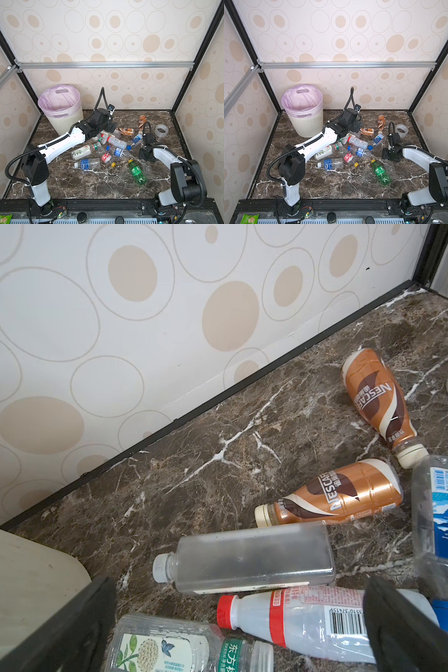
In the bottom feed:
Q1. You're trying to reach the red-capped bottle located at [302, 620]. Move left or right?
A1. Right

Q2. In the wrist-mounted camera's picture, how far above or below the tool's aim does the red-capped bottle located at [302, 620] appear?
A2. 6.0 in down

